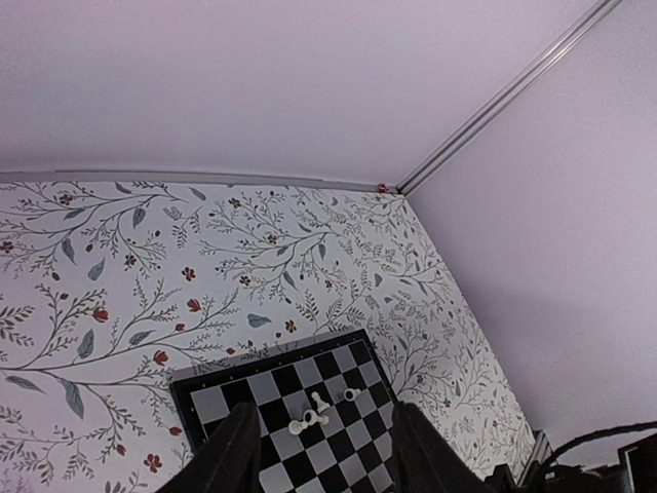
- Give an estimate of the distance between the board seen at (312, 440) and the surface at (341, 366).
- 10.8 cm
- Distance between the surface at (44, 332) and the surface at (538, 321) please
- 87.8 cm
- Relative to the camera, is the surface at (182, 422) farther off than the board seen at (312, 440)?
- No
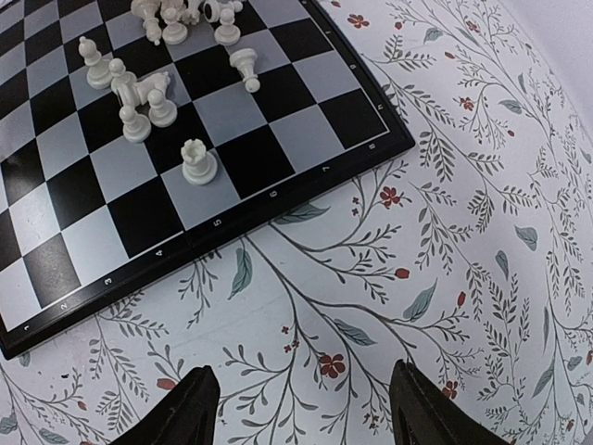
- Give an estimate of the distance between the flowered table seen at (445, 232) and the surface at (138, 34).
- 23.7 cm
- Distance between the surface at (573, 207) and the surface at (357, 41) please
- 25.4 cm
- Relative to the camera, is the surface at (333, 258) farther off than the surface at (561, 158)?
- No
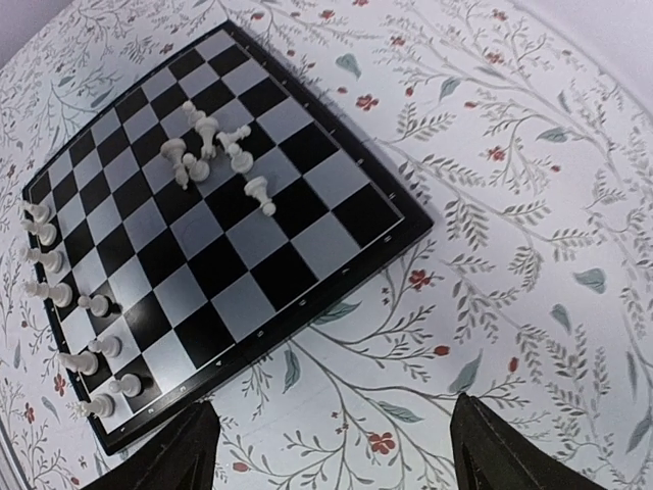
- Give an estimate of the distance between the board seen at (277, 265) and the surface at (411, 190).
- 10.4 cm
- Distance between the surface at (327, 18) and the surface at (531, 320) please
- 31.6 cm
- Relative to the camera, is the surface at (327, 18) farther off than the surface at (411, 190)?
- Yes
